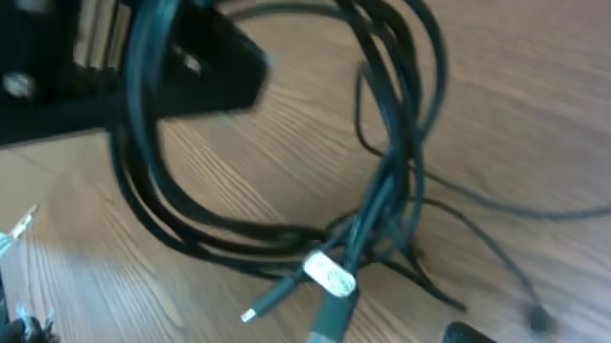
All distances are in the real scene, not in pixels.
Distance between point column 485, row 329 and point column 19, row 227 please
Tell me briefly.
80.3 cm or so.
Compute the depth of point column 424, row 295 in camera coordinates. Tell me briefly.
The camera is 38.5 cm from point column 424, row 295.
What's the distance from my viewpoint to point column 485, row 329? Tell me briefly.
It's 35.1 cm away.
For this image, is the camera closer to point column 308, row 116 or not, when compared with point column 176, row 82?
Nope
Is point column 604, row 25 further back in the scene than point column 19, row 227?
Nope
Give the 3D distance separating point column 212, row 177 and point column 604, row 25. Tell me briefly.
roughly 42.2 cm
